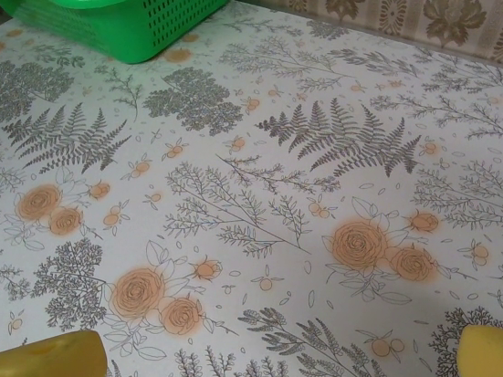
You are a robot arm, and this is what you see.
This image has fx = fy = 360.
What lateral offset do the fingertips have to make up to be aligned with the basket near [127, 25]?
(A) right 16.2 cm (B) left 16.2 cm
(B)
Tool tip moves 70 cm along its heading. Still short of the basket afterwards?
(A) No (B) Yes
(A)
